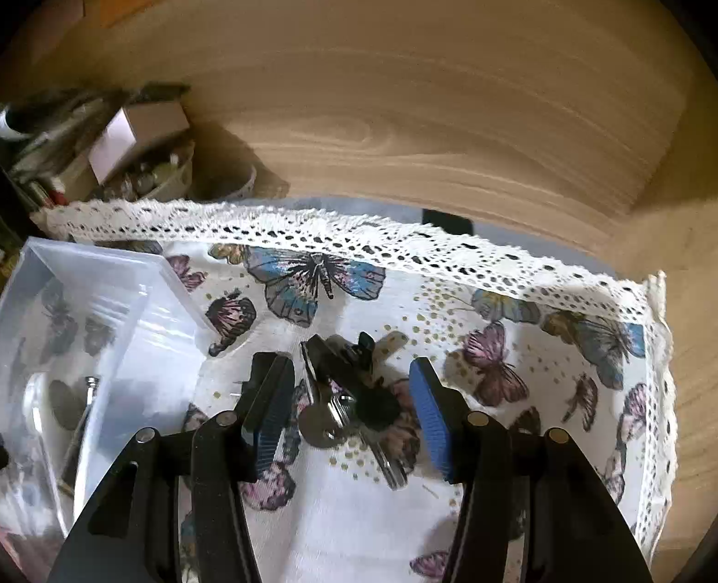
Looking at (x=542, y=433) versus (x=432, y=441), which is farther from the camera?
(x=542, y=433)

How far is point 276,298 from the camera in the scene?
0.16 meters

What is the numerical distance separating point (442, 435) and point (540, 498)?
0.120 feet

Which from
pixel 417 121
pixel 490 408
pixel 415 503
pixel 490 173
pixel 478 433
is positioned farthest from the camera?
pixel 490 173

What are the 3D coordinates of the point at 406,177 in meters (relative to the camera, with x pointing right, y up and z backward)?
(0.041, 0.096, -0.225)

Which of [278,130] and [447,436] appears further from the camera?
[278,130]

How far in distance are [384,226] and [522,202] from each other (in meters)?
0.14

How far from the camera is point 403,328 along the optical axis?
16.1 cm

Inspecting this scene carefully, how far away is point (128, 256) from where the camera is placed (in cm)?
8.7

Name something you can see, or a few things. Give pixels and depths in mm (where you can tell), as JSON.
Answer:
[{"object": "cloth", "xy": [519, 323], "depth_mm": 165}, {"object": "box", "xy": [105, 277]}]

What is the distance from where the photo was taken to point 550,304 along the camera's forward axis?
0.17 metres

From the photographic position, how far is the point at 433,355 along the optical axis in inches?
6.02

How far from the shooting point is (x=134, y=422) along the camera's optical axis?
0.12m

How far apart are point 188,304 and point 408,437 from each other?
4.96 inches

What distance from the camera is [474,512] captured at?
43mm

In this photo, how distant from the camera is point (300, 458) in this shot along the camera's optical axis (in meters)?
0.12

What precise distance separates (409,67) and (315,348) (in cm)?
19.2

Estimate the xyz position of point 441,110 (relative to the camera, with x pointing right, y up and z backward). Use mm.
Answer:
(61, 132, -171)
